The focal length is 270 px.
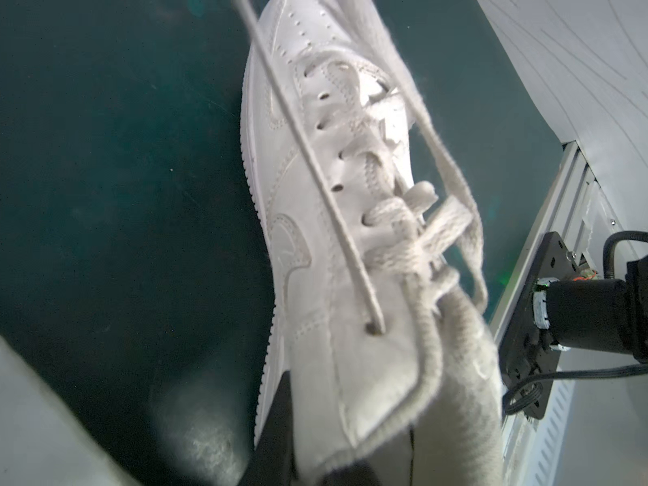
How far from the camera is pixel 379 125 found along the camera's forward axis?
0.11 m

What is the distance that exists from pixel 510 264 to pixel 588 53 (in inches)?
11.40

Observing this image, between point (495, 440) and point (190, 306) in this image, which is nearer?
point (495, 440)

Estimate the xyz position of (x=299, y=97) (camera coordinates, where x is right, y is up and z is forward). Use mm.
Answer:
(-10, 57, 112)

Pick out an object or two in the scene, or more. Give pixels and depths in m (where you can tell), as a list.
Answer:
- lace (302,147)
- shoe (323,252): 0.086 m

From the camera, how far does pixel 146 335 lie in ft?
0.42

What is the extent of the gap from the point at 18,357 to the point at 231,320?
0.09 metres

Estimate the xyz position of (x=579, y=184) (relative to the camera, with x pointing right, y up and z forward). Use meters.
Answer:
(0.374, 0.082, 0.417)

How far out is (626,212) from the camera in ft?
1.49

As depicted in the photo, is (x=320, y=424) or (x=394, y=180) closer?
(x=320, y=424)

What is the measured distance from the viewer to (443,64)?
11.60 inches

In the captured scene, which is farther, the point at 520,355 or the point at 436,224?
the point at 520,355

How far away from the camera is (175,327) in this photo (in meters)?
0.14

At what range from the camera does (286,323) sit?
86 mm

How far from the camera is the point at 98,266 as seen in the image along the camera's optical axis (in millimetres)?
123

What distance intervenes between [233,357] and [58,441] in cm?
7.4

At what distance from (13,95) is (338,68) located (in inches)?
5.85

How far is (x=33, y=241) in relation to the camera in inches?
4.44
